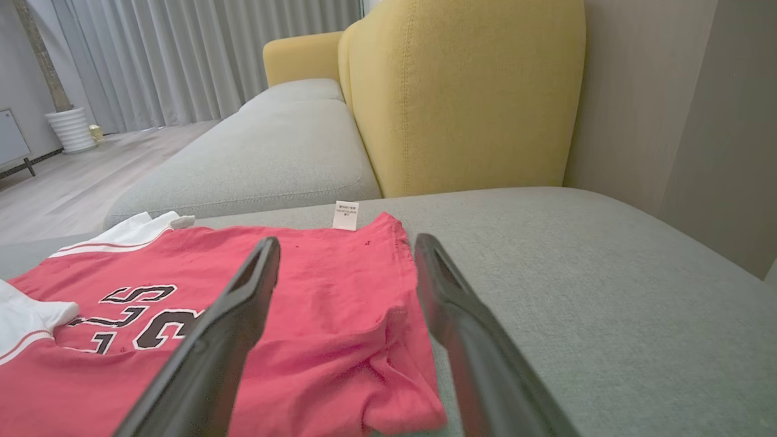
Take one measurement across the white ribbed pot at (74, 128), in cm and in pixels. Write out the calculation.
Actual size: about 27.0 cm
Endpoints: (57, 135), (88, 124)
Size in pixels = sqrt((88 - 57)^2 + (135 - 124)^2) = 33 px
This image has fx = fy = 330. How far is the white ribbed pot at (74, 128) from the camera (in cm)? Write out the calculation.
Distance from the camera = focal length * actual size / size in pixels = 330 * 27.0 / 33 = 270.0 cm
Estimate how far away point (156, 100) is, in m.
3.548
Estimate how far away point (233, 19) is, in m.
3.250
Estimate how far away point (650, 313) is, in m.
0.233
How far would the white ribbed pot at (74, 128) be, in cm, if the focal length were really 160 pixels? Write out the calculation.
Distance from the camera = focal length * actual size / size in pixels = 160 * 27.0 / 33 = 130.9 cm
